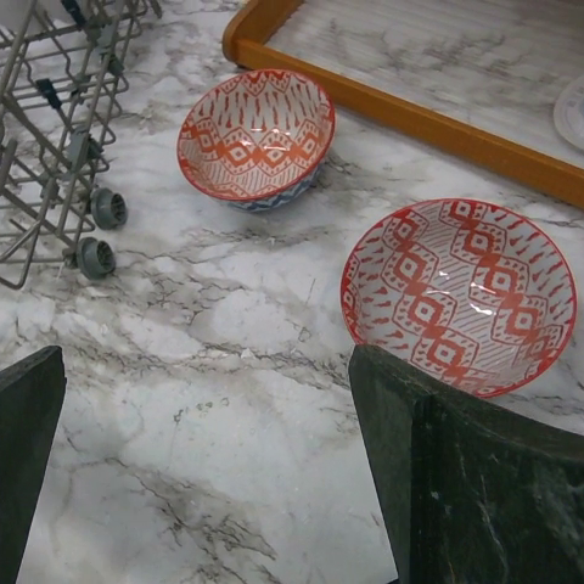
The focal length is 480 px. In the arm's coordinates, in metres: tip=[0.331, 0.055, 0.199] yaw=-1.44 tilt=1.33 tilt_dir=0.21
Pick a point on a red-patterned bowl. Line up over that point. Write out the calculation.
Red-patterned bowl: pixel (455, 285)
Where the gripper would land: (302, 438)
Gap right in the image ~ 0.108 m
Gap up in the image ~ 0.088 m
Image right, in the arm's axes = (cos(yaw), sin(yaw)) = (cos(-1.44), sin(-1.44)) = (0.130, -0.991)
Image up, in the arm's axes = (-sin(yaw), cos(yaw)) = (0.991, 0.130)
Move = gap right * image right + gap up * image up = 0.108 * (0.130, -0.991) + 0.088 * (0.991, 0.130) = (0.101, -0.096) m
New position = tip + move = (0.331, 0.055) + (0.101, -0.096) = (0.432, -0.041) m
Length of the move = sqrt(0.101**2 + (-0.096)**2) = 0.139 m
Already lined up (within 0.02 m)? 0.139 >= 0.02, so no
